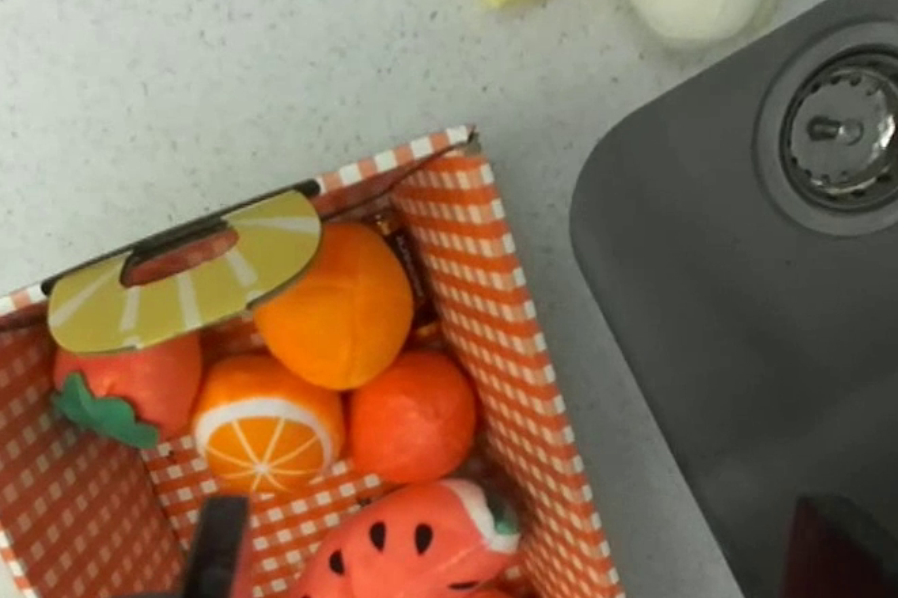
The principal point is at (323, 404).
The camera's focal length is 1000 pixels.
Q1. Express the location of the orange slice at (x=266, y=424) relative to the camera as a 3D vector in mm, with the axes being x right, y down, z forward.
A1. (-19, 8, 349)

